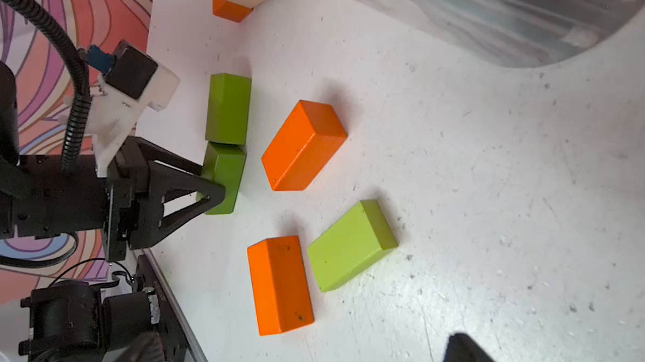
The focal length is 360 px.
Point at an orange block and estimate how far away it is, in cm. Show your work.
Location: (311, 136)
Edges: (270, 185), (332, 108)
Span in the image = √((332 − 270)² + (185 − 108)²) = 99 px
Actual span ≈ 6.8 cm
Distance = focal length × actual span ÷ span in the image = 360 × 6.8 ÷ 99 = 24.7 cm
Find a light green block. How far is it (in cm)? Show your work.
Location: (358, 240)
Edges: (333, 224), (365, 269)
Span in the image = √((365 − 333)² + (269 − 224)²) = 55 px
Actual span ≈ 3.2 cm
Distance = focal length × actual span ÷ span in the image = 360 × 3.2 ÷ 55 = 20.9 cm
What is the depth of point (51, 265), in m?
0.678
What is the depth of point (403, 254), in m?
0.206
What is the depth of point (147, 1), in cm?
65.1
